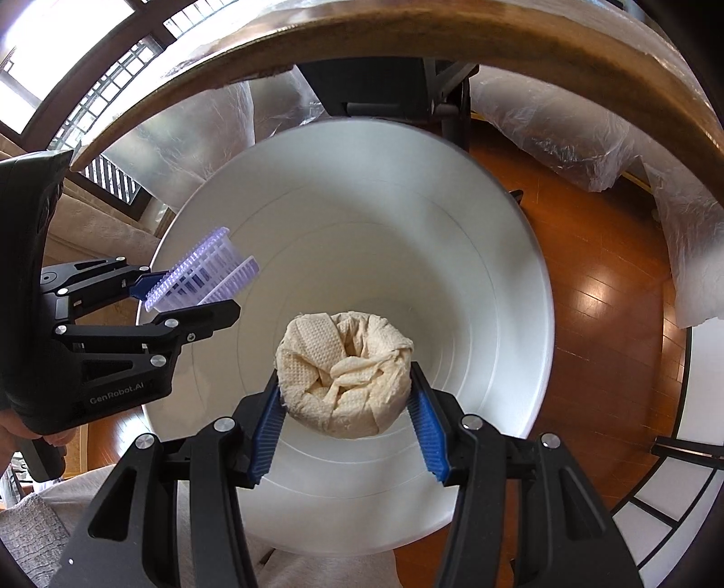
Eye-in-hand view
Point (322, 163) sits 6.6 in from the camera.
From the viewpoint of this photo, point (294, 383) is 3.9 in away.
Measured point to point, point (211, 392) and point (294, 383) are 5.3 in apart.
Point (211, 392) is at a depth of 7.6 in.
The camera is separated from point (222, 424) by 2.9 in.
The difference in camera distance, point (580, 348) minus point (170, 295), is 20.7 in.
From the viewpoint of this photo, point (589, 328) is 25.4 in away.
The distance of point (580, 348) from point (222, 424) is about 37.7 in.
